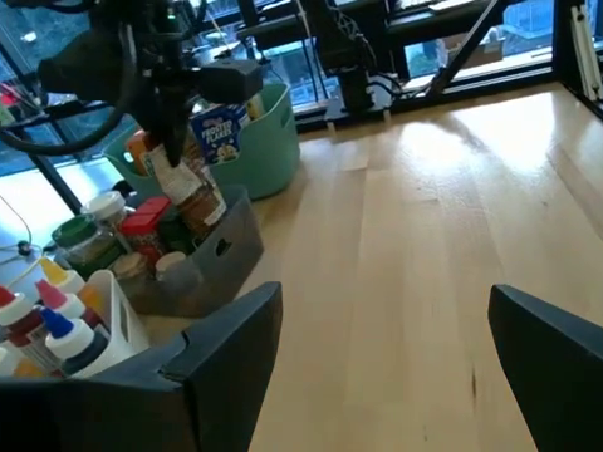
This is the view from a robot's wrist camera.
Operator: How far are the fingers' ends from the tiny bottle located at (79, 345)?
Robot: Something like 28.9 cm.
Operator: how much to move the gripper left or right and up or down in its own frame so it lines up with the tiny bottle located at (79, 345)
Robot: Move the gripper 20.8 cm left and 12.7 cm down.
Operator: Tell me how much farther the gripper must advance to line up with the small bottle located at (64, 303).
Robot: I'd say 19.0 cm.
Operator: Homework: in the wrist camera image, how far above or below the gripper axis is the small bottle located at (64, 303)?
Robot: 11.2 cm down.
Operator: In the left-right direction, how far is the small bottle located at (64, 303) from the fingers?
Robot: Around 24.0 cm left.
